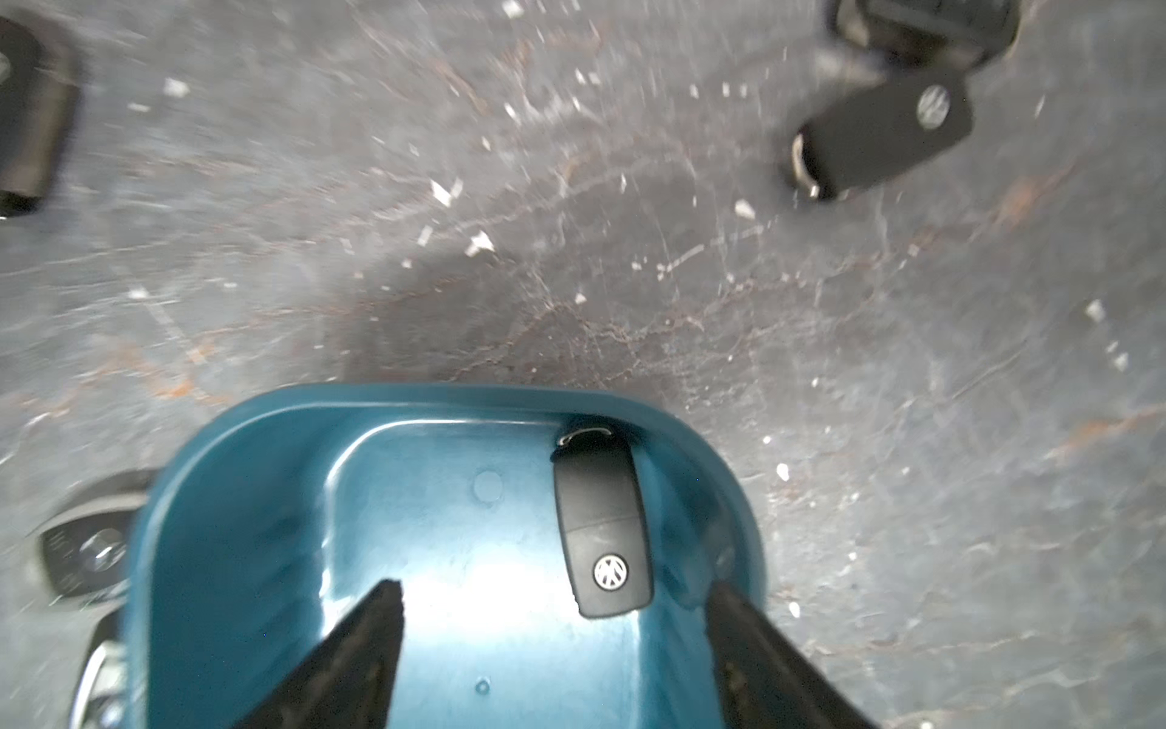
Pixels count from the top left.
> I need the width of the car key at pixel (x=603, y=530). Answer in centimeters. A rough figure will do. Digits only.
3
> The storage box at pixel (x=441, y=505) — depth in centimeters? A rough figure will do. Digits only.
17
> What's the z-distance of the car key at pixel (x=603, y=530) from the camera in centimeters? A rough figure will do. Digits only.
15
